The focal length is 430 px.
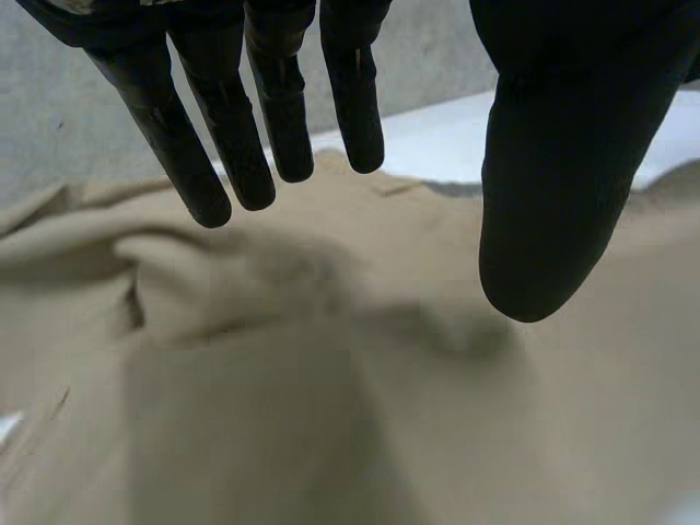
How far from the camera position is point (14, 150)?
22.65 inches

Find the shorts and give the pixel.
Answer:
(329,416)

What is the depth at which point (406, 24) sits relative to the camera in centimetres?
76.2

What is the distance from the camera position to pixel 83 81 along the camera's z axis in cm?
58.1

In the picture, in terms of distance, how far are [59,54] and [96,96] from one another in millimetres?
62

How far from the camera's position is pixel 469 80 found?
2.847 ft

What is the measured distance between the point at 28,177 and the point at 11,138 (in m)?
0.05

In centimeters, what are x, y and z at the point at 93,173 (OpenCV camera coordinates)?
(-37.9, -13.7, 62.7)

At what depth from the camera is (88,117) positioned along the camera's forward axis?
0.60 meters

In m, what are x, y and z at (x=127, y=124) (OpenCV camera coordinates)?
(-0.327, -0.208, 0.623)

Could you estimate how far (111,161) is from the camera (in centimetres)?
63.2

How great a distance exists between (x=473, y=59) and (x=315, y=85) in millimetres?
345

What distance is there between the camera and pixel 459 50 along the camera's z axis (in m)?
0.83

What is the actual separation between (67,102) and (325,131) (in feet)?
1.27

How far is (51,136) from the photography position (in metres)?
0.59
